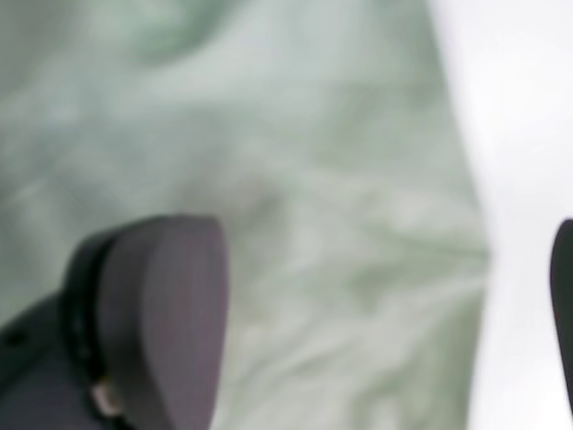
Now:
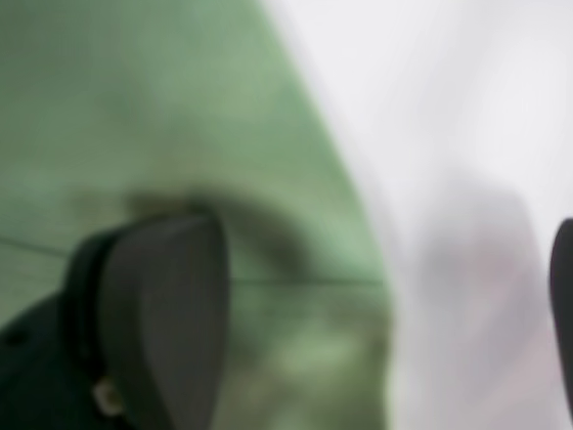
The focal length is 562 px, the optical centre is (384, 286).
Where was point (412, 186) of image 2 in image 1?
[524, 212]
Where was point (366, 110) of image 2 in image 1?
[508, 168]
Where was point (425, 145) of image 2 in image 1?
[533, 194]
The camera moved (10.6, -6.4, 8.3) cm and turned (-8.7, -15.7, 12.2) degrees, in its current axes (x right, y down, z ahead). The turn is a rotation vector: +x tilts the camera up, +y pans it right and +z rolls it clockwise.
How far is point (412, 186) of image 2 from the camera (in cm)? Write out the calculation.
In image 1: (524, 212)
Lens distortion: small
With the camera's turn undone = (524, 212) rotated by (8.7, 15.7, -12.2) degrees = (680, 58)
Disparity in x = 680 - 412 = 268 px
Pixels from centre = 680 - 384 = 296 px
Depth = (focal length · move right - pixels from centre · move ahead) / disparity = (562 · 10.6 - 296 · 8.3) / 268 = (5957.2 - 2456.8) / 268 = 3500.4 / 268 = 13.1 cm
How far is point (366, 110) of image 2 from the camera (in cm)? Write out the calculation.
In image 1: (508, 168)
Lens distortion: small
With the camera's turn undone = (508, 168) rotated by (8.7, 15.7, -12.2) degrees = (651, 12)
Disparity in x = 651 - 366 = 285 px
Pixels from centre = 651 - 384 = 267 px
Depth = (focal length · move right - pixels from centre · move ahead) / disparity = (562 · 10.6 - 267 · 8.3) / 285 = (5957.2 - 2216.1) / 285 = 3741.1 / 285 = 13.1 cm
